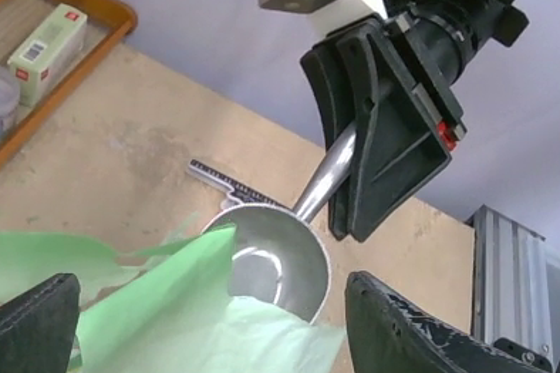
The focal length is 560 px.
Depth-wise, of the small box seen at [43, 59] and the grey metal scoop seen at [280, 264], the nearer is the grey metal scoop.
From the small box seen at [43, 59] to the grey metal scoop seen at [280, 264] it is 14.3 inches.
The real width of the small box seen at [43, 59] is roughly 2.3 inches.
